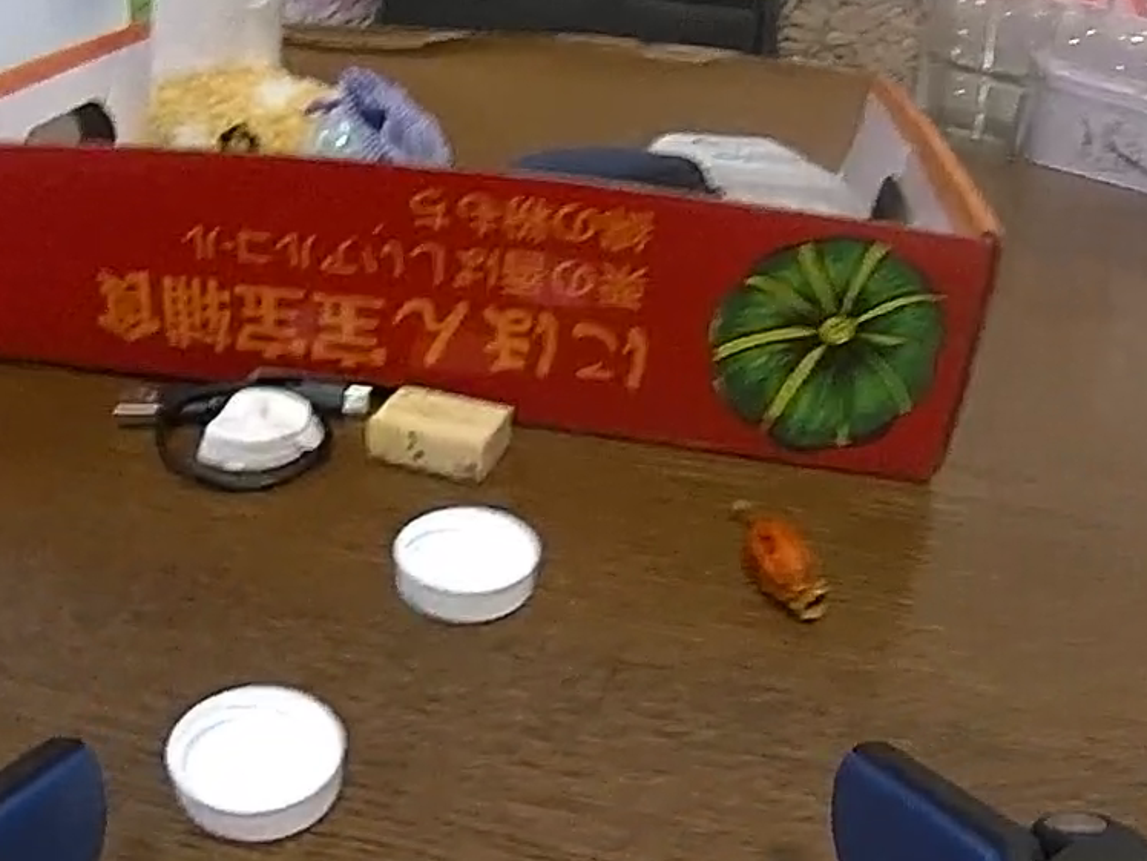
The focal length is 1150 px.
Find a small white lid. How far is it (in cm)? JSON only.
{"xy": [468, 567], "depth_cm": 24.1}
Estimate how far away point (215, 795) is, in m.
0.183
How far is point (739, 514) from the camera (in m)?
0.277
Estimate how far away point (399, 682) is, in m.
0.223
